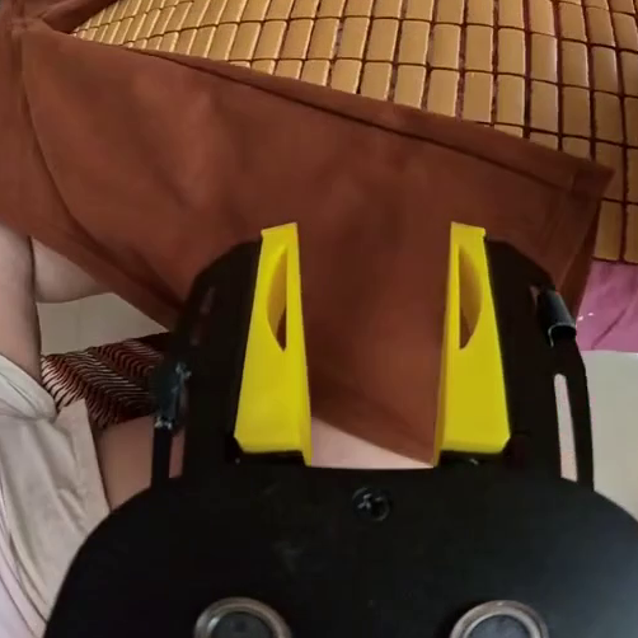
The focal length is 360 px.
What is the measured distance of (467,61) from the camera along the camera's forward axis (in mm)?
203

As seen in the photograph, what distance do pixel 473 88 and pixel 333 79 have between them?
112 millimetres

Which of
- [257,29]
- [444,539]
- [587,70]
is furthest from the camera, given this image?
[257,29]

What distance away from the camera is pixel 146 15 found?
29.6cm

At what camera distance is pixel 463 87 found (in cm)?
20.8

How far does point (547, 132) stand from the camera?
0.640 ft

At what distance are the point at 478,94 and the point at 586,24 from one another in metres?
0.126

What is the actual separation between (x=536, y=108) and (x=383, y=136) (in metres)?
0.119

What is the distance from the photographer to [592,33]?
0.162 meters

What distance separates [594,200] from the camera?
18.9cm

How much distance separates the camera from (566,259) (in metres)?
0.204

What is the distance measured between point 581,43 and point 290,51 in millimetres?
248

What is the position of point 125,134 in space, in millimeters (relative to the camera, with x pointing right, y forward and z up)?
(-191, 282, 161)

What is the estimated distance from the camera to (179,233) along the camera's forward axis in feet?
0.921

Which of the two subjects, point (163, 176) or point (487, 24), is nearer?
point (487, 24)

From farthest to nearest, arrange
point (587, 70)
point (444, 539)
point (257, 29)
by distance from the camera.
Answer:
point (257, 29) → point (587, 70) → point (444, 539)

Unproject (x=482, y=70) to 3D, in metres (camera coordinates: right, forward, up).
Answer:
(0.120, 0.200, 0.180)

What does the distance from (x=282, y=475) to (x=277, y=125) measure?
0.260m

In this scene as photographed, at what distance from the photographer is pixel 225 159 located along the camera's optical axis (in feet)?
0.864

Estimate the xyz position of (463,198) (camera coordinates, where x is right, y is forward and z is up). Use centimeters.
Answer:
(9.9, 21.9, 7.9)

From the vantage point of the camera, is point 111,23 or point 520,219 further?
point 111,23

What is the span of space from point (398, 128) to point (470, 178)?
64 millimetres

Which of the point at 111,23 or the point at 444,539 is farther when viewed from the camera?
the point at 111,23
